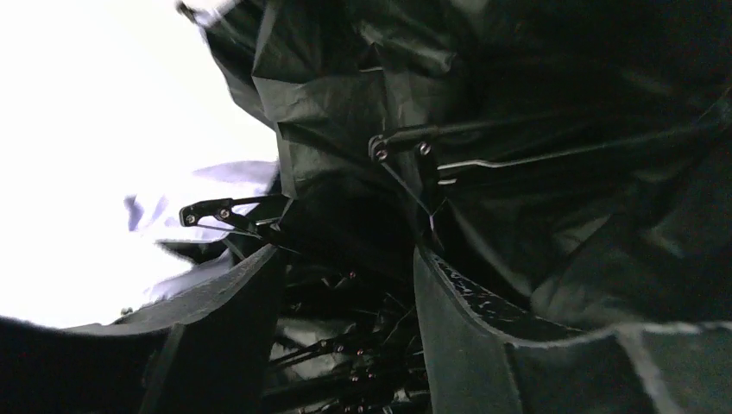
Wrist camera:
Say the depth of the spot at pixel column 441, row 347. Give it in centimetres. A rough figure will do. 10 cm
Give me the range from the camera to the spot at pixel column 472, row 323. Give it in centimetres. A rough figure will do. 7 cm
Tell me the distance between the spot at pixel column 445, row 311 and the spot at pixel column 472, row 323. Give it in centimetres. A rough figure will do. 2 cm
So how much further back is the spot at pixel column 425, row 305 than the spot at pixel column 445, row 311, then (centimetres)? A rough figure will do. 3 cm
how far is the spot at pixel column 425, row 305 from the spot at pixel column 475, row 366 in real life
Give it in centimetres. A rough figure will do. 5 cm
